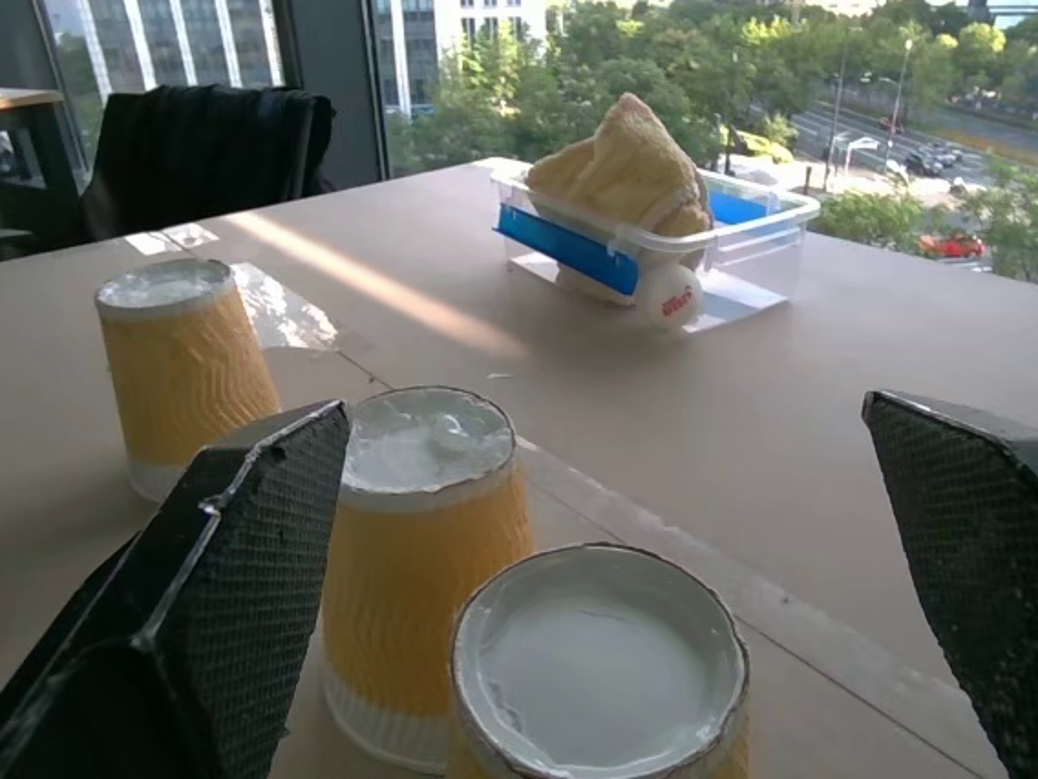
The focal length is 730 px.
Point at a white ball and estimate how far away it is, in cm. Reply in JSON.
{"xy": [669, 295], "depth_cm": 43.6}
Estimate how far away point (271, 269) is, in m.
0.57
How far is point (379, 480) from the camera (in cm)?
18.2
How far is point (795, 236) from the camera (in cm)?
45.6
